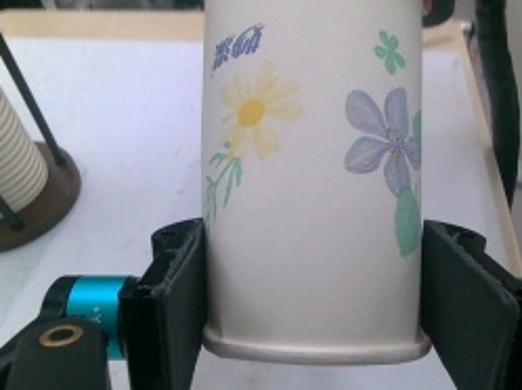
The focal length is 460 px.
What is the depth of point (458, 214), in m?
0.308
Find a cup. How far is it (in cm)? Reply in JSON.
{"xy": [311, 177], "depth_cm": 9.3}
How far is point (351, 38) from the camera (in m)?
0.090
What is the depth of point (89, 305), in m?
0.083
